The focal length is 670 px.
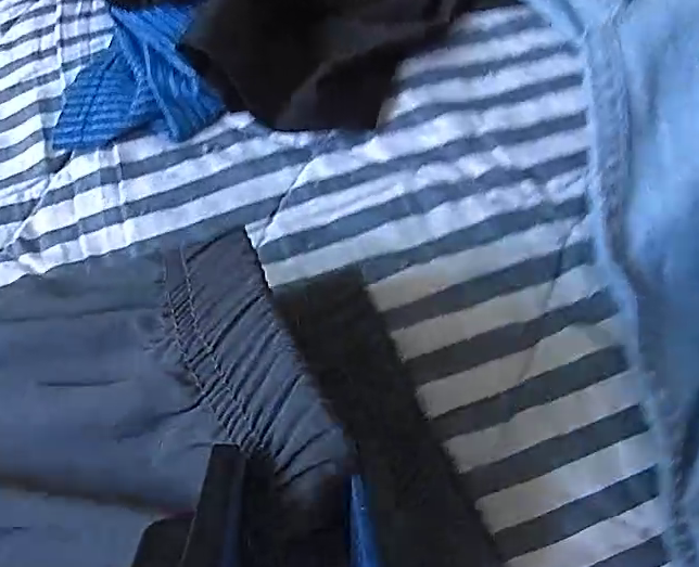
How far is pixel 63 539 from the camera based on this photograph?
0.581 ft

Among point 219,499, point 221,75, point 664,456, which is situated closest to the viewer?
point 219,499

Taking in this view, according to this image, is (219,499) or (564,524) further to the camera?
(564,524)

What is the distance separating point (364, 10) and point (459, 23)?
0.161 ft

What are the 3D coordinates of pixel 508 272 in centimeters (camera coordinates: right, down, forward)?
(5.7, -0.4, 23.6)

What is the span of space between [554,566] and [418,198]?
0.462 feet

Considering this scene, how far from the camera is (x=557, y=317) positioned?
0.226m

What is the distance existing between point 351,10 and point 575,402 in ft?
0.630

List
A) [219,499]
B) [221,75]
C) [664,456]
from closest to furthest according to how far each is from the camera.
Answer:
[219,499]
[664,456]
[221,75]

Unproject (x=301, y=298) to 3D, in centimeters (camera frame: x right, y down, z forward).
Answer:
(-1.7, 0.5, 23.2)

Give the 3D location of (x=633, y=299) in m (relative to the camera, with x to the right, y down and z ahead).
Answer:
(0.086, 0.005, 0.190)

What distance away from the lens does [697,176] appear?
0.188m

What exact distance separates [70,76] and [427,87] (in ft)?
0.579

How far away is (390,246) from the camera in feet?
0.806

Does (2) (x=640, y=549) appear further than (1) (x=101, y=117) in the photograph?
No

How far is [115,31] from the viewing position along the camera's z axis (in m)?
0.319

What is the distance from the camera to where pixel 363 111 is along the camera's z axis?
273mm

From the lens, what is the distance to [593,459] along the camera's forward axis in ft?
0.655

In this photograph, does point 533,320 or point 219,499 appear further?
point 533,320

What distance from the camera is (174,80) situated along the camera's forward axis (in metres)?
0.271

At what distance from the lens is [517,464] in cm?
20.2

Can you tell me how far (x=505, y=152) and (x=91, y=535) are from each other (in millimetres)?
205
